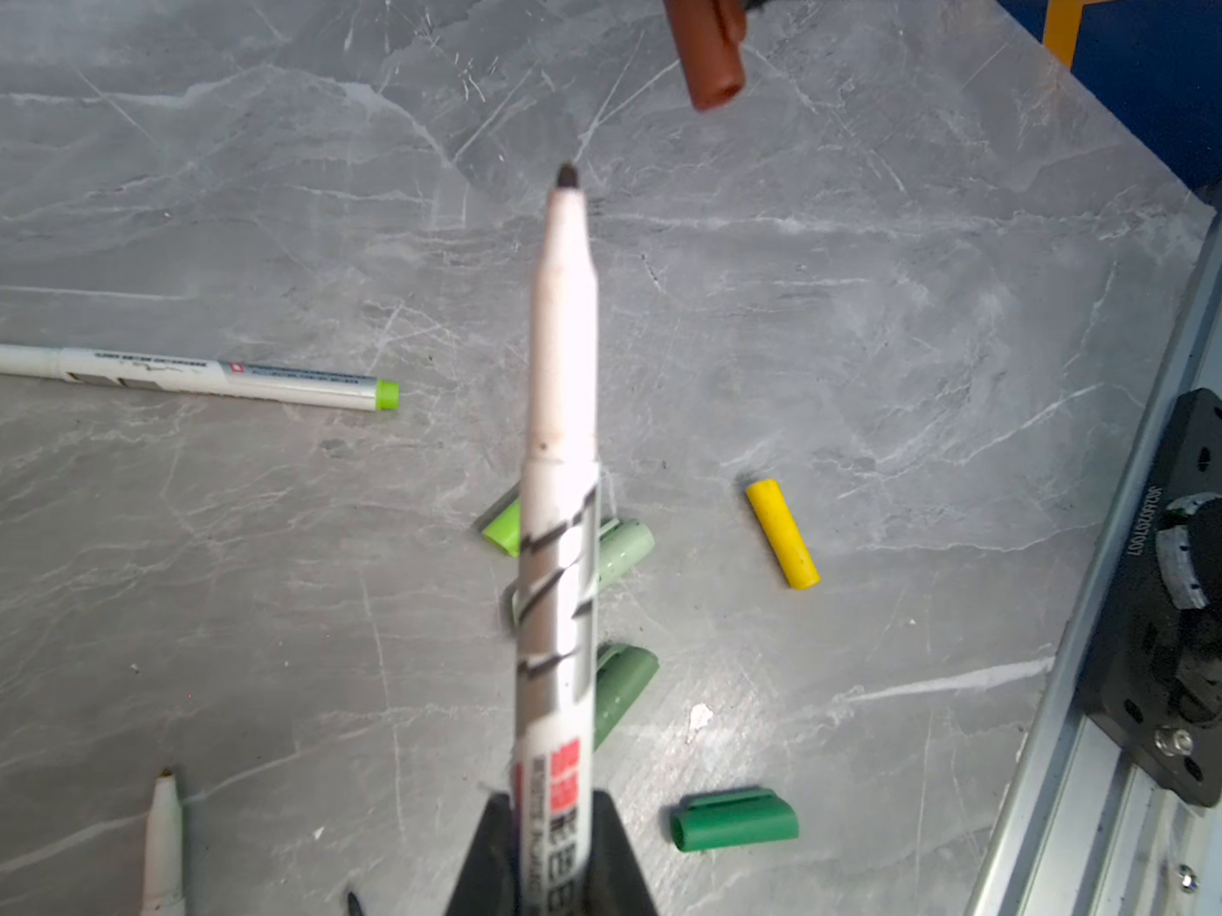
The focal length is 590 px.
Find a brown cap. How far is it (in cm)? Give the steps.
Position in the image: (690, 11)
Endpoints: (678, 49), (745, 31)
Apparent span = sqrt((745 - 678)^2 + (49 - 31)^2) = 69 px
True span ≈ 1.3 cm
Distance = focal length * true span / apparent span = 590 * 1.3 / 69 = 11.1 cm
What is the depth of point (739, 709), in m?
0.216
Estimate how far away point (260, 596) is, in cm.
18.5
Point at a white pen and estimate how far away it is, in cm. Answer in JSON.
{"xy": [67, 364], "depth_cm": 17.8}
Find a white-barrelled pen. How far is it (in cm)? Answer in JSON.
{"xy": [562, 466], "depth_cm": 6.8}
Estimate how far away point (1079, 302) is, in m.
0.324
